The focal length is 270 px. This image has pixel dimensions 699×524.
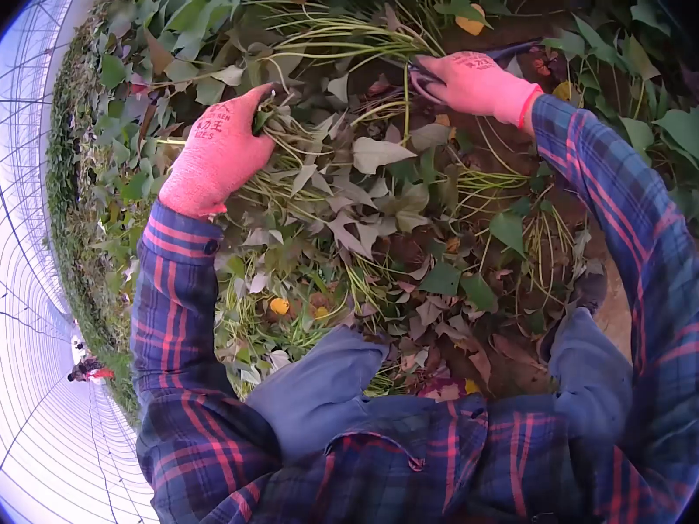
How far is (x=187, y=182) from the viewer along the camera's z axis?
18.6cm

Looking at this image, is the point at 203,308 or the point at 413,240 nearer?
the point at 203,308

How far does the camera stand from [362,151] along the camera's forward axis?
0.950ft

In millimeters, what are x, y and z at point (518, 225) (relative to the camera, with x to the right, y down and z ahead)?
(217, -49, 297)

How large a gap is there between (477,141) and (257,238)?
0.408 metres

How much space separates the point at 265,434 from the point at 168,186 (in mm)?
246

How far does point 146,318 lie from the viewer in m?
0.197

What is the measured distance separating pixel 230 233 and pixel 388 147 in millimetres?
261

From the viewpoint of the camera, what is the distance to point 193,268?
0.696 feet

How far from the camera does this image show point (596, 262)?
32.0cm

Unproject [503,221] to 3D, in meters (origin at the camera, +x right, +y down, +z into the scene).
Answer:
(0.200, -0.054, 0.308)

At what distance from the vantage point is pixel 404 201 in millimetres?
312

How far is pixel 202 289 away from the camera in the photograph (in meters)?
0.227

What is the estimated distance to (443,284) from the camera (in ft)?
1.533

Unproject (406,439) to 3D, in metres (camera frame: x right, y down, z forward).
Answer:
(0.049, 0.150, 0.190)

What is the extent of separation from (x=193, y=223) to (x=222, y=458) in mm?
195

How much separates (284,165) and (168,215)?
0.452ft

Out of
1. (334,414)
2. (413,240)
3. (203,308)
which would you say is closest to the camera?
(203,308)

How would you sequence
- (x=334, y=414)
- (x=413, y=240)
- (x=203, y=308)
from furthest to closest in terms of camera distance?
(x=413, y=240) → (x=334, y=414) → (x=203, y=308)

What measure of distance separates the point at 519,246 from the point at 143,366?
17.64 inches

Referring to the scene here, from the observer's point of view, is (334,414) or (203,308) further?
(334,414)

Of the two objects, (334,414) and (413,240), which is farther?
(413,240)

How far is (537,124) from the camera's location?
7.48 inches
